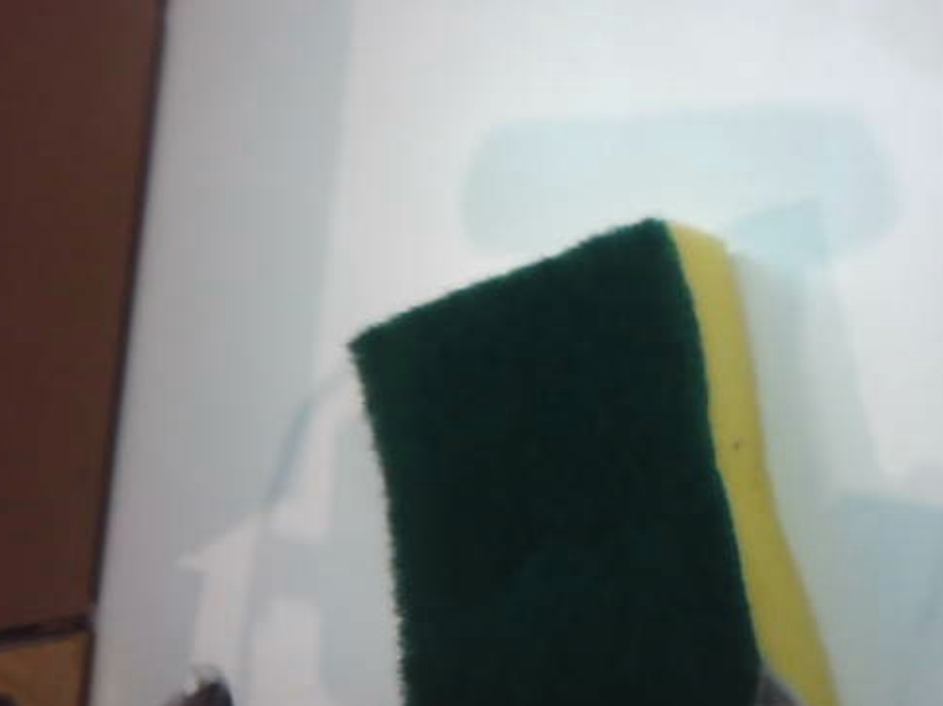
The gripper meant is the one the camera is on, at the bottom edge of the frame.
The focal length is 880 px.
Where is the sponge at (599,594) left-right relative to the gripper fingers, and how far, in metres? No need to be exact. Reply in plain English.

It comes to 0.01m to the right.

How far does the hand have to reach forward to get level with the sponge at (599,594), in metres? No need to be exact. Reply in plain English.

It's 0.04m.

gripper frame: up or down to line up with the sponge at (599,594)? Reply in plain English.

Move down.

